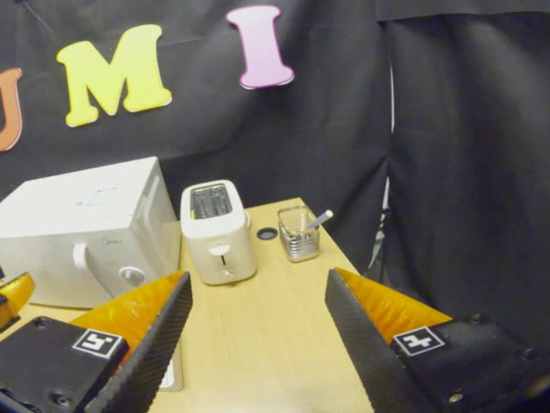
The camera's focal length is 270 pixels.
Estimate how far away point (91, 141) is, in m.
0.753
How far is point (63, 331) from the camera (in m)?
0.060
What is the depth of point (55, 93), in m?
0.662
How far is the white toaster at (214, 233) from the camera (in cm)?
49.6
